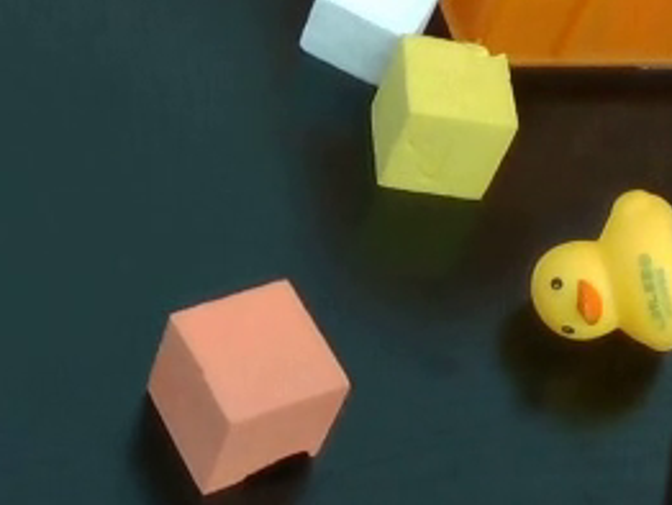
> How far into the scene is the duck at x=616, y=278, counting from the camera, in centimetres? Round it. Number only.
49
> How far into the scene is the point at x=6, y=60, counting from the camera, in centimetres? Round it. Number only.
52
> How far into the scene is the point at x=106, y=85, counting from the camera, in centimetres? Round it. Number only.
53
